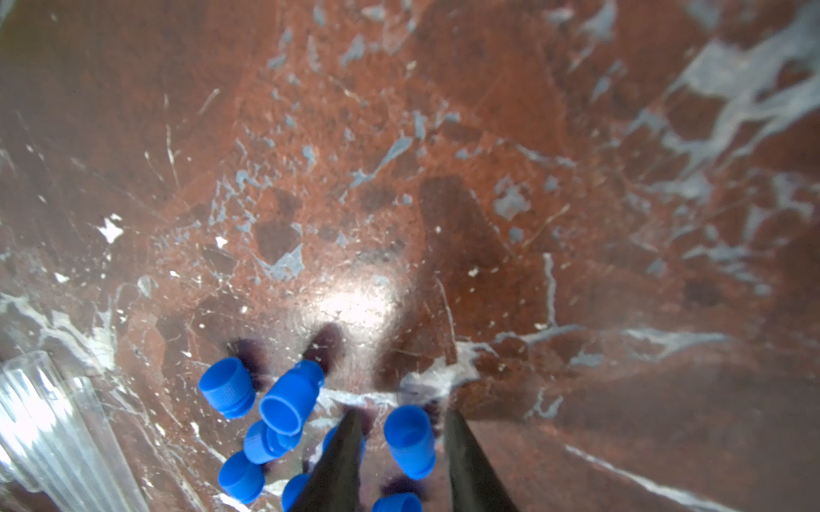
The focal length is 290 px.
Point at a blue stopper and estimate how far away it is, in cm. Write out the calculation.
Position in the image: (408, 429)
Endpoints: (389, 449), (433, 435)
Size in the image = sqrt((433 - 389)^2 + (449 - 435)^2) = 46 px
Real size: about 1.5 cm
Depth = focal length * real size / size in the image = 290 * 1.5 / 46 = 9.5 cm
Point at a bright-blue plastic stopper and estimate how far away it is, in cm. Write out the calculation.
Position in the image: (226, 386)
Endpoints: (212, 364), (246, 413)
Size in the image = sqrt((246 - 212)^2 + (413 - 364)^2) = 60 px
Real size: about 2.3 cm
Depth = focal length * real size / size in the image = 290 * 2.3 / 60 = 11.1 cm
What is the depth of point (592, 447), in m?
0.091
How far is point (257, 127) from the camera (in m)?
0.081
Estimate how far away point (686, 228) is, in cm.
6.3
